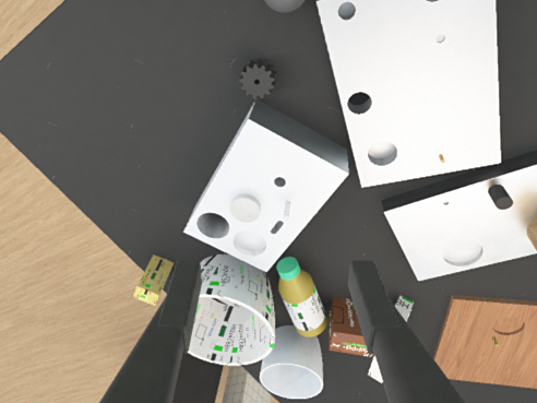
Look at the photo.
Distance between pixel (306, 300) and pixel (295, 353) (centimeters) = 11.6 cm
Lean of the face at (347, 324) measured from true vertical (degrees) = 0°
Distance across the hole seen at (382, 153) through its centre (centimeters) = 3.2 cm
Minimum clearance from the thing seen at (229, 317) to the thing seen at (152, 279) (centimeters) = 2.0 cm
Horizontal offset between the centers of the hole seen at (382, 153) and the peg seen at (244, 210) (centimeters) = 16.1 cm
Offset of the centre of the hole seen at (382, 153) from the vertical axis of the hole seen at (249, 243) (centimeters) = 19.1 cm
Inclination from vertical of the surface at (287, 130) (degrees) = 0°
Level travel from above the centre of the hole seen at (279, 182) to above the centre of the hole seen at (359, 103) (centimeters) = 11.4 cm
